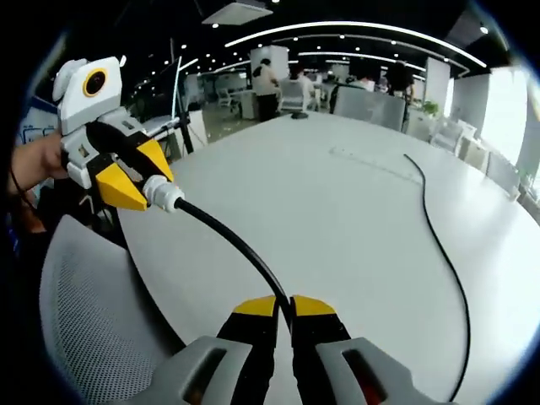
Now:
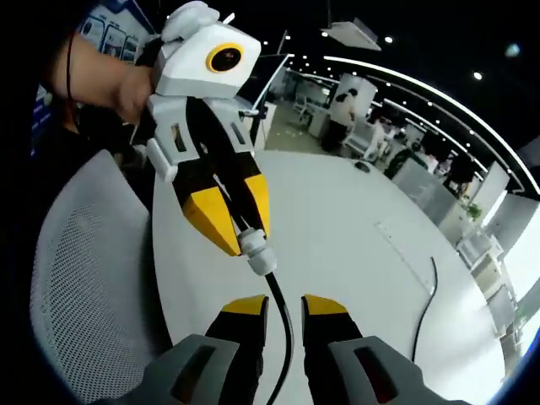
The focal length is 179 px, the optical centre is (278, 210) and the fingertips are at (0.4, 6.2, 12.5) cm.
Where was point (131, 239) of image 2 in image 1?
[120, 278]
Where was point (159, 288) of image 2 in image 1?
[158, 307]
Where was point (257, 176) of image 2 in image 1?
[148, 142]
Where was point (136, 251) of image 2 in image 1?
[129, 285]
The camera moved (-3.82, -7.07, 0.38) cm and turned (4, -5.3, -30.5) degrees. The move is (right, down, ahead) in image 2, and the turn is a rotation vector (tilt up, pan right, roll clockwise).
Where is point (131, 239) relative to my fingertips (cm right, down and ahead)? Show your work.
Same point in image 1: (120, 278)
Lens distortion: too large to triangulate
Depth ≈ 21.8 cm
Right of the camera ≈ -24.2 cm
Down from the camera ≈ 4.8 cm
Offset = (right, down, depth) - fingertips = (-24.2, 4.8, 21.8) - (0.4, 6.2, 12.5) = (-24.6, -1.4, 9.3) cm
Between the fingers? no
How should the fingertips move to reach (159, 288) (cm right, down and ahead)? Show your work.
Same point in image 1: (158, 307)
Lens distortion: too large to triangulate
Depth ≈ 20.1 cm
Right of the camera ≈ -17.5 cm
Down from the camera ≈ 11.6 cm
Offset = (right, down, depth) - fingertips = (-17.5, 11.6, 20.1) - (0.4, 6.2, 12.5) = (-17.9, 5.4, 7.6) cm
Between the fingers? no
